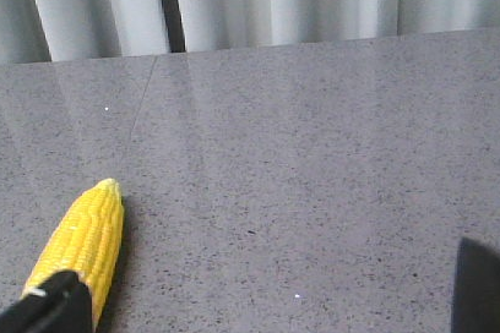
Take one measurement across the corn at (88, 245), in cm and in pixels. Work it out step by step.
Physical span ≈ 4.5 cm
Edge pixels: (54, 231), (115, 257)
Apparent span = √((115 - 54)² + (257 - 231)²) = 66 px
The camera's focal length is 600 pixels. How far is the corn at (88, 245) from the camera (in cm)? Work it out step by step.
Depth = focal length × physical span / apparent span = 600 × 4.5 / 66 = 40.9 cm
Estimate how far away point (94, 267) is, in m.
0.393
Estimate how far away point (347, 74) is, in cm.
68.6
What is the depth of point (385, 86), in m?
0.657
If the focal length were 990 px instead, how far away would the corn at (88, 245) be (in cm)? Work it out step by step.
Depth = focal length × physical span / apparent span = 990 × 4.5 / 66 = 67.5 cm
